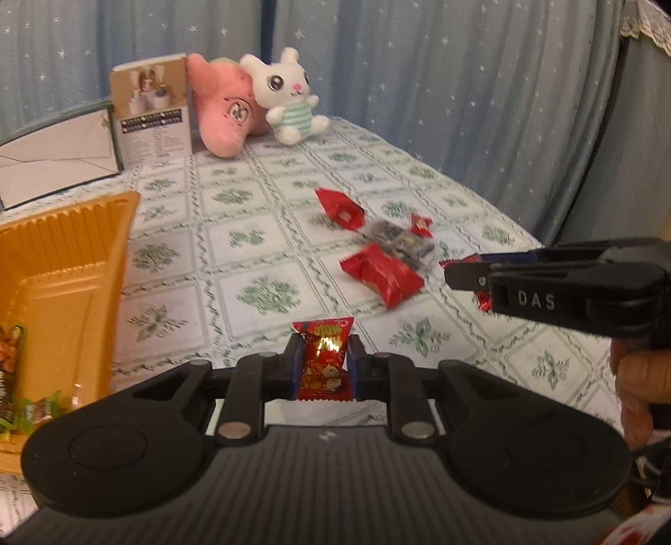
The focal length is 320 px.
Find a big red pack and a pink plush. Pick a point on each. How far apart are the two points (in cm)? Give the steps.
Big red pack: at (380, 275), depth ≈ 27.2 cm
Pink plush: at (224, 111), depth ≈ 48.3 cm
Offset across the image ≈ 36.0 cm
Depth offset = 48.3 - 27.2 = 21.1 cm
Total distance = √(offset across the image² + depth offset²) = √(36.0² + 21.1²) = 41.7 cm
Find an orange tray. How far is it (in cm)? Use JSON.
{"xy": [67, 268], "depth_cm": 26.3}
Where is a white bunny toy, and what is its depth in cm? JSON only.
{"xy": [289, 94], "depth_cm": 49.5}
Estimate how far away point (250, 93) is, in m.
0.499
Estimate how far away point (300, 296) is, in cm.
27.5
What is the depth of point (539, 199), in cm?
100.6
